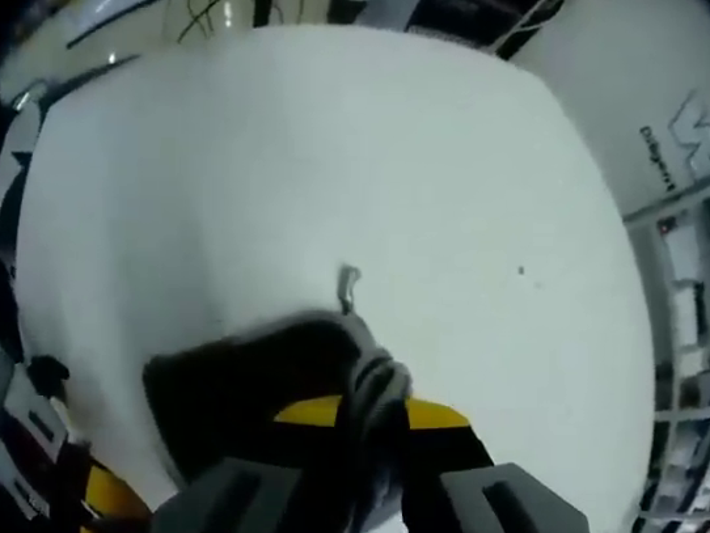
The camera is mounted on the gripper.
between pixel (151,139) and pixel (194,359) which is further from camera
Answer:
pixel (151,139)
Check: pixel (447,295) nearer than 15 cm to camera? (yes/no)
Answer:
no
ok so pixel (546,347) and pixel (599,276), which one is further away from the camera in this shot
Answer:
pixel (599,276)
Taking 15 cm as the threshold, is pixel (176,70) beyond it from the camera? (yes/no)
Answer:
yes
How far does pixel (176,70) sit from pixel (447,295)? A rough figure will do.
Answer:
about 44 cm
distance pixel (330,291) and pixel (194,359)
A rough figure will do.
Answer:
about 12 cm
